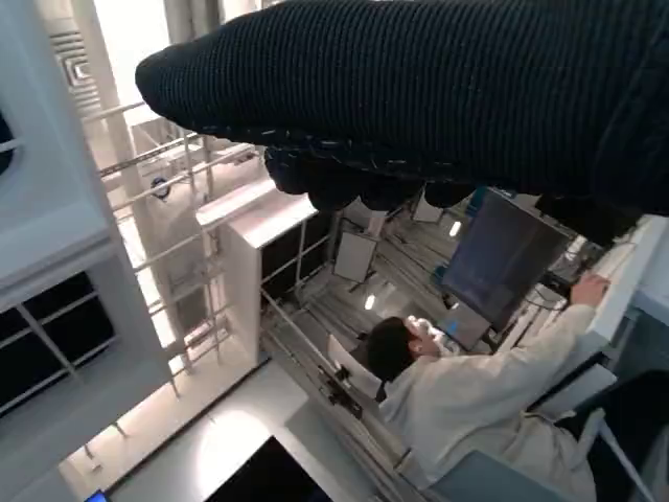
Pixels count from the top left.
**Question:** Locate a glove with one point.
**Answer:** (439, 94)

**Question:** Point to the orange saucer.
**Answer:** no orange saucer in view

